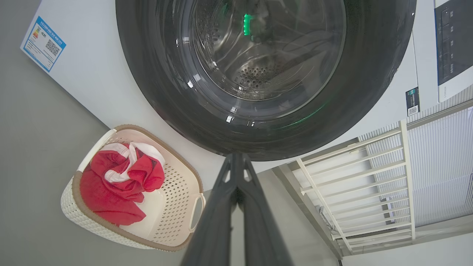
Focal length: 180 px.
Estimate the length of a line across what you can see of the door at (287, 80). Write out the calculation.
Real size ≈ 52.0 cm
Opposite edges: (135, 80), (391, 80)
Size in pixels = 391 − 135 = 256 px
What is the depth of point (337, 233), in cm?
175.1
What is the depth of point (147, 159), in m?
0.407
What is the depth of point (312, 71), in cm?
38.1
